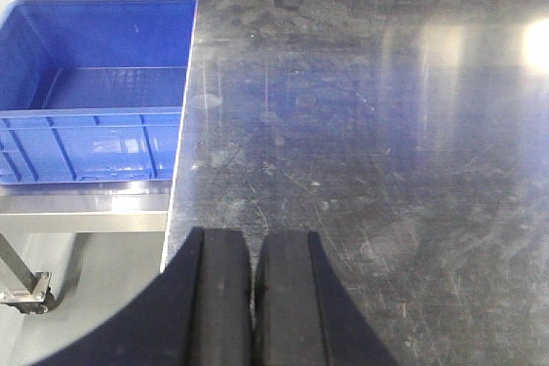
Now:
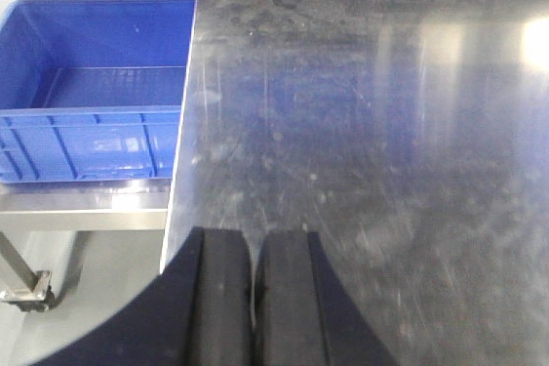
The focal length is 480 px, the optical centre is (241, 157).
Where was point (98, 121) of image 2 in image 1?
[98, 122]
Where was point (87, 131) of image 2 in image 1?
[86, 132]
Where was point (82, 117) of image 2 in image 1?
[81, 118]
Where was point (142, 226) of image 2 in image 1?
[142, 228]
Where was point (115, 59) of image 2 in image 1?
[115, 59]
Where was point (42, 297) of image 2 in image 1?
[41, 298]
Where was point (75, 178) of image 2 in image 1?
[75, 179]
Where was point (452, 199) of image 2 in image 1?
[458, 207]
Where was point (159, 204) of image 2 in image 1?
[159, 206]
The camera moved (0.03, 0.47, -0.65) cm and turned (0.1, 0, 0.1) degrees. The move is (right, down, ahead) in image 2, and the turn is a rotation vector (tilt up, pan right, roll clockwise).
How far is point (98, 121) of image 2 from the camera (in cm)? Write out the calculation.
Match in image 1: (98, 122)
Lens distortion: small
Without the rotation = (98, 122) rotated by (-0.1, 0, -0.1) degrees = (98, 123)
Parallax in y = 123 - 121 = 2 px, too small to triangulate
Depth ≈ 73.6 cm
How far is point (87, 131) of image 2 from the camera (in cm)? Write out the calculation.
Match in image 1: (86, 132)
Lens distortion: small
Without the rotation = (86, 132) rotated by (-0.1, 0, -0.1) degrees = (86, 133)
Parallax in y = 133 - 131 = 2 px, too small to triangulate
Depth ≈ 75.7 cm
